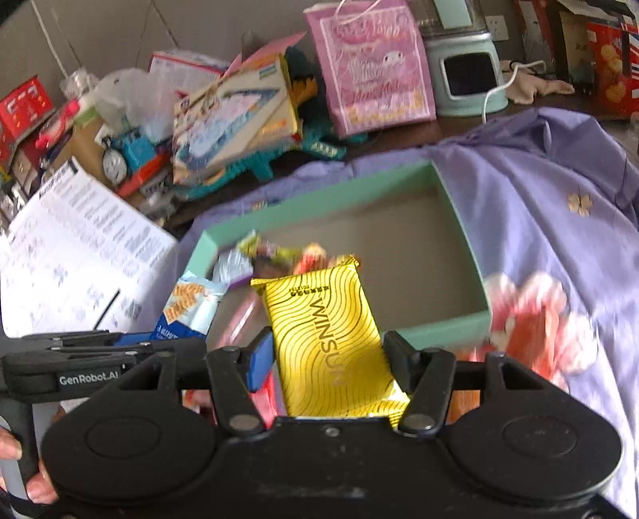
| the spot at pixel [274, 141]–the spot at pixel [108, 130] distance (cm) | 60.6 |
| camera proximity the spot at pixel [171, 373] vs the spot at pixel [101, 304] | spot at pixel [171, 373] |
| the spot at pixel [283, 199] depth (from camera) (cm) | 54.4 |
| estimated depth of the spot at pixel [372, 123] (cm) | 53.3 |
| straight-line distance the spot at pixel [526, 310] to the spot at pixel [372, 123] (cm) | 44.6 |
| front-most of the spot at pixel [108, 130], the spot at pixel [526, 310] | spot at pixel [526, 310] |
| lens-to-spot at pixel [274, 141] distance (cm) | 54.7 |
